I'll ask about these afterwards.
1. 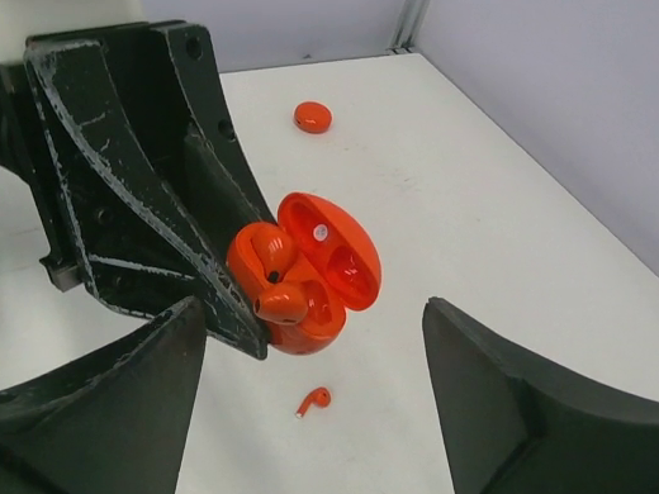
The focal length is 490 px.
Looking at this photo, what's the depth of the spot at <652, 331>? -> 55.0 centimeters
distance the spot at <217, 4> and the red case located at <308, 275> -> 64.9 centimeters
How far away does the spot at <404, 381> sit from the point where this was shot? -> 43.8 centimeters
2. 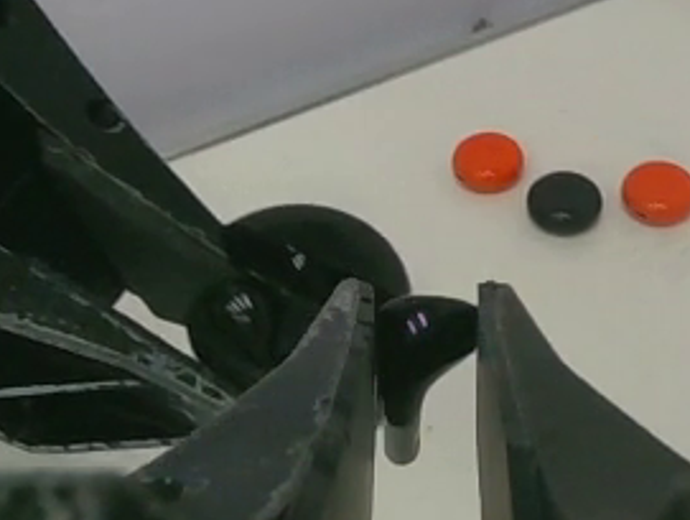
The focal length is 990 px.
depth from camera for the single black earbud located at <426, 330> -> 14.6 centimeters
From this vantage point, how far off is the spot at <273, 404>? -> 9.9 centimeters
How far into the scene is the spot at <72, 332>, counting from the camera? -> 22.0 centimeters
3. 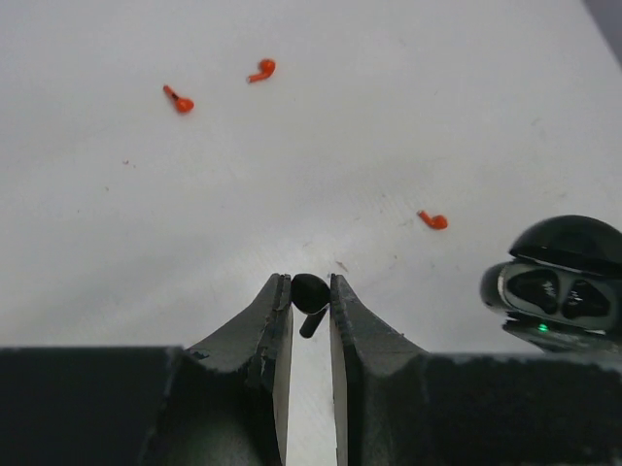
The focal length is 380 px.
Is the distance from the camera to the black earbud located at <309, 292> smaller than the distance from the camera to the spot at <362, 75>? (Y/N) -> Y
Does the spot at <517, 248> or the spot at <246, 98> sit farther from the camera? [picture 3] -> The spot at <246, 98>
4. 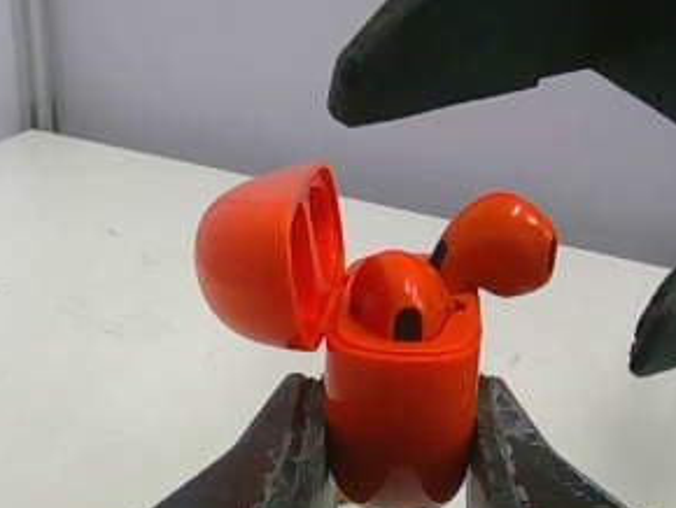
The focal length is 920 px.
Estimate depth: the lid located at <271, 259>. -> 11.6 centimeters
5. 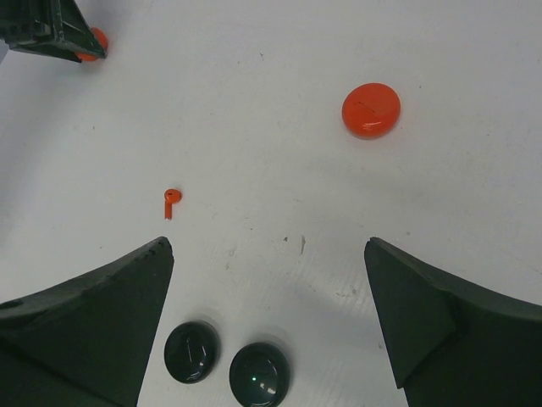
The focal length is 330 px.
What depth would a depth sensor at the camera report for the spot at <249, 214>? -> 31.1 centimeters
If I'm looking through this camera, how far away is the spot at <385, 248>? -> 12.7 centimeters
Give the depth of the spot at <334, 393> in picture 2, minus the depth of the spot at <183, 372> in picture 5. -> -16.8 centimeters
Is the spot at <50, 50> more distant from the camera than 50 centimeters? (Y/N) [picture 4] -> Y
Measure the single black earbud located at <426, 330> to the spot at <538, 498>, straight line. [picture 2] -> 7.2 centimeters
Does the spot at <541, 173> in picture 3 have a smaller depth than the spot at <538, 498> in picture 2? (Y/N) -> N
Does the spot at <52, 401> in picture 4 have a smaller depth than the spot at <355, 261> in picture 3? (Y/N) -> N
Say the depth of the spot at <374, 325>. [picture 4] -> 11.7 centimeters
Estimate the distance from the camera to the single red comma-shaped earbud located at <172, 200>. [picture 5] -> 33.8 centimeters
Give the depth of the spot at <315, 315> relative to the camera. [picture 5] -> 26.5 centimeters
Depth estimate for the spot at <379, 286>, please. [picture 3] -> 37.3 centimeters
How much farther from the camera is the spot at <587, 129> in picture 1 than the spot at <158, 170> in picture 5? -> 29.7 centimeters
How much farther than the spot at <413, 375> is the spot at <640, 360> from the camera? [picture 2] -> 41.2 centimeters
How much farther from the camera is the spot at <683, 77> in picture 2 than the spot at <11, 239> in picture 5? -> 31.0 centimeters
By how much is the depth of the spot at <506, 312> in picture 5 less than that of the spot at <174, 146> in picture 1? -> 12.8 centimeters
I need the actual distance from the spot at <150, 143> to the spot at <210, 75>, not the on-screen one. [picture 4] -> 10.4 centimeters
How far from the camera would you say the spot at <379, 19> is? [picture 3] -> 42.1 centimeters
